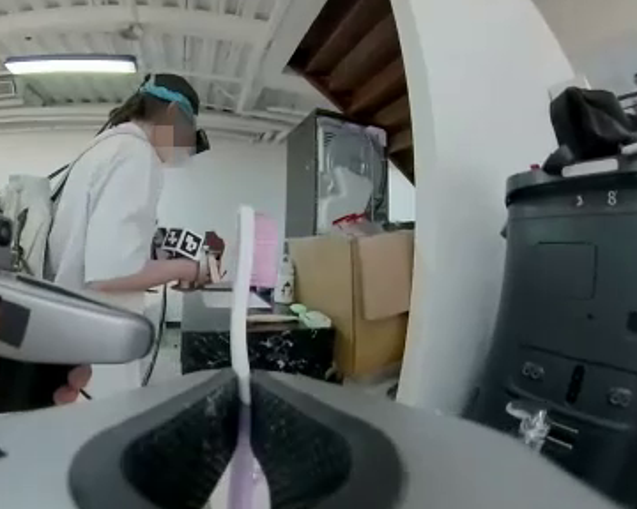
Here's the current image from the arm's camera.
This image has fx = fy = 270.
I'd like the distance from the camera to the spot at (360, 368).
Around 34.3 inches.
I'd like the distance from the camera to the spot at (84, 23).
Around 39.5 inches.
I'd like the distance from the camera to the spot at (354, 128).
Around 66.7 inches.
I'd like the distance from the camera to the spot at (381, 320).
Around 34.6 inches.
